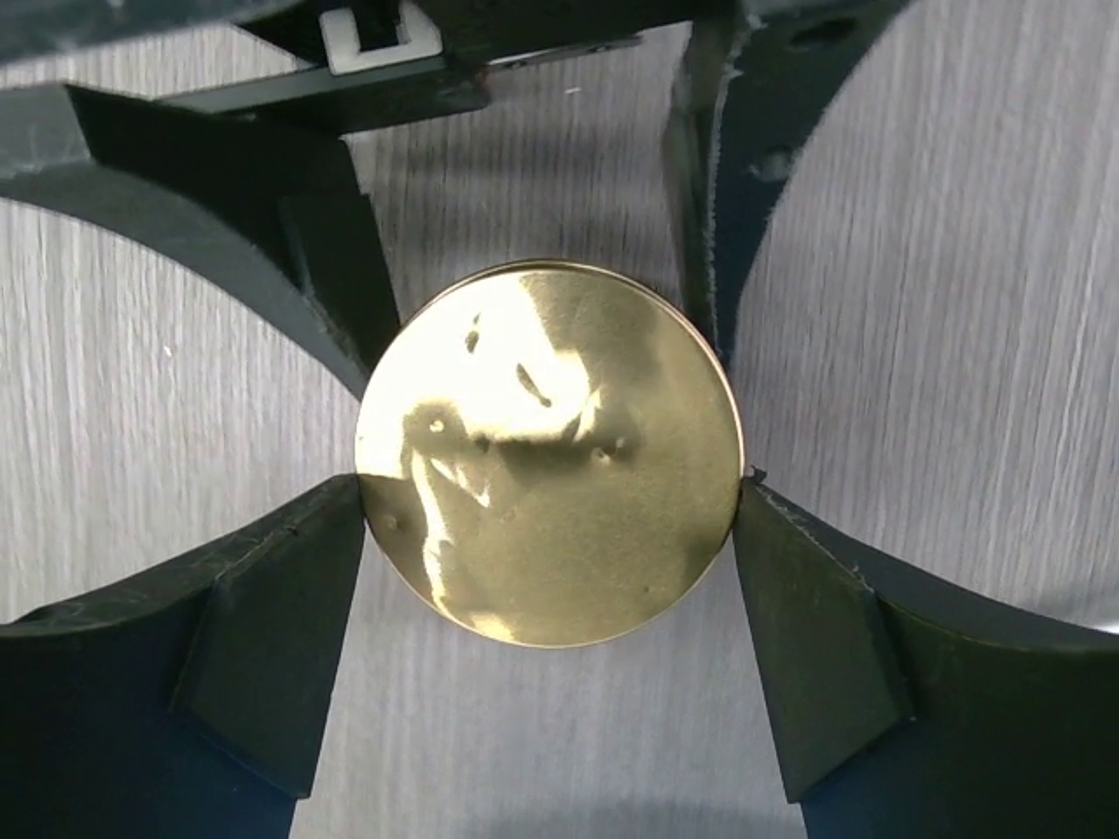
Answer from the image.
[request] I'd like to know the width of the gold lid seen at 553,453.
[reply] Best guess: 8.0 centimeters.
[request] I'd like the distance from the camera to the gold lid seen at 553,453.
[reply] The gold lid seen at 553,453 sits about 14.0 centimeters away.
